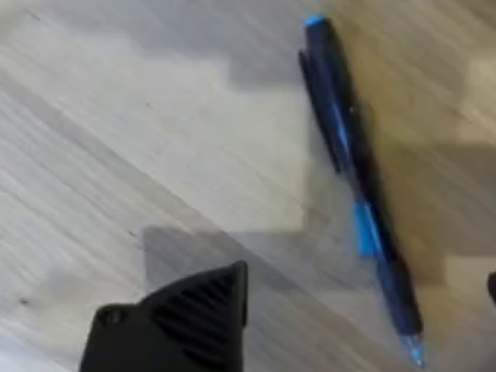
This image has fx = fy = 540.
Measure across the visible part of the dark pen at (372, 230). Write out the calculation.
Actual size ≈ 14.2 cm
Edge pixels: (309, 19), (410, 354)
Apparent size = √((410 − 309)² + (354 − 19)²) = 350 px
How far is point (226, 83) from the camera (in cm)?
20.3
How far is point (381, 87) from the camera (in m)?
0.20
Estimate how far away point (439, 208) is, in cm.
21.6
